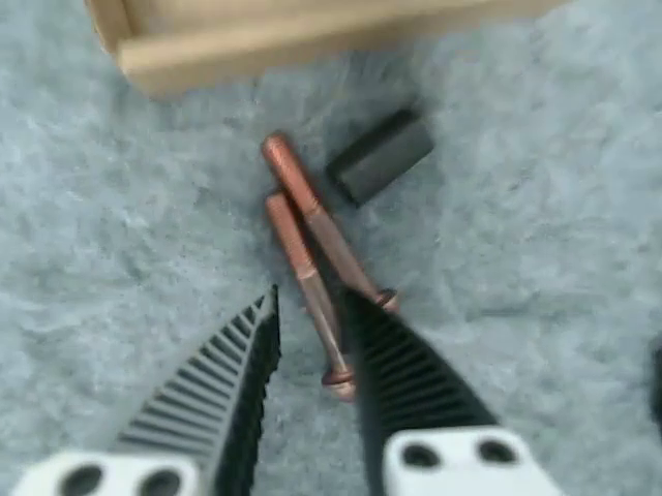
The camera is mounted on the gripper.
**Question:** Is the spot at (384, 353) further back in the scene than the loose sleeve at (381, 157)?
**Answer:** No

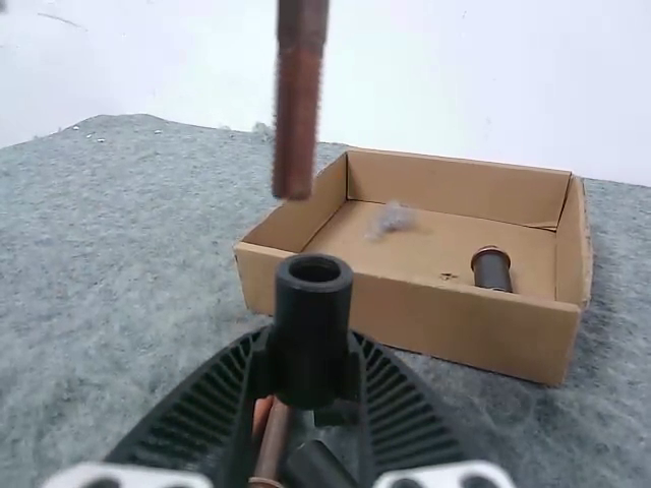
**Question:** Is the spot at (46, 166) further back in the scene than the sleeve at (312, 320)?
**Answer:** Yes

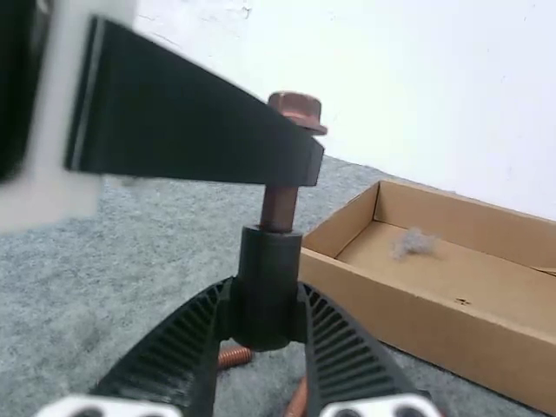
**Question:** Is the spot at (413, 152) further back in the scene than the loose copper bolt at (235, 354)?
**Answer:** Yes

